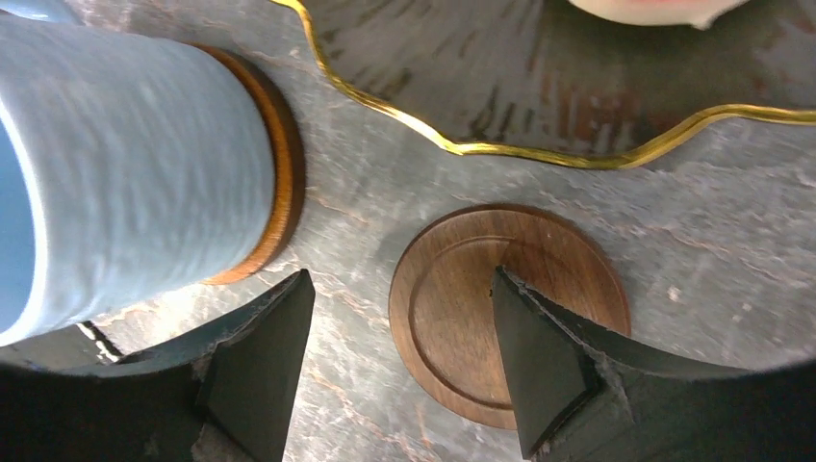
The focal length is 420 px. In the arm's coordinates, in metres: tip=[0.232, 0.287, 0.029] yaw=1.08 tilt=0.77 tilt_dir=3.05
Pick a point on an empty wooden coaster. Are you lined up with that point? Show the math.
Empty wooden coaster: pixel (452, 313)
Going straight down, the gripper lands at: (416, 267)
Error right in the picture ≈ 0.015 m
Error up in the picture ≈ -0.017 m
Picture right, in the arm's axes = (cos(yaw), sin(yaw)) = (cos(1.08), sin(1.08)) = (0.471, 0.882)
Picture up, in the arm's axes = (-sin(yaw), cos(yaw)) = (-0.882, 0.471)
Move = error right · picture right + error up · picture up = 0.015 · (0.471, 0.882) + (-0.017) · (-0.882, 0.471) = (0.022, 0.005) m
Goal = tip + move = (0.232, 0.287) + (0.022, 0.005) = (0.254, 0.292) m
Distance to move = √(0.022² + 0.005²) = 0.023 m
Lined up (within 0.02 m)? 0.023 ≥ 0.02, so no
